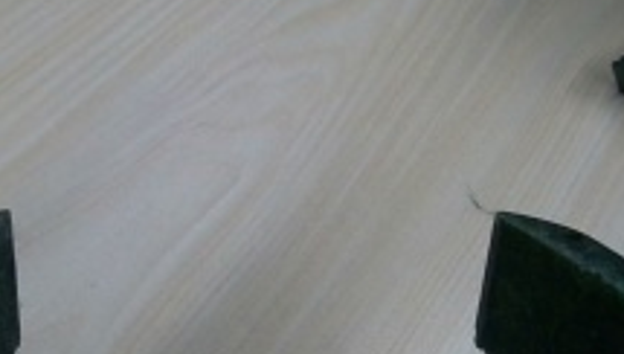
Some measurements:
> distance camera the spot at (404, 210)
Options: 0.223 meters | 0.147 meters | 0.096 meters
0.223 meters
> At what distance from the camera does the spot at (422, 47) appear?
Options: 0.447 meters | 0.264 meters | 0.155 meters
0.264 meters
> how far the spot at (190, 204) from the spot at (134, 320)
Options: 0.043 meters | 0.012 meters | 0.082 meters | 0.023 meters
0.043 meters
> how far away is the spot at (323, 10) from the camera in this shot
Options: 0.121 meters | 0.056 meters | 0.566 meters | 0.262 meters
0.262 meters
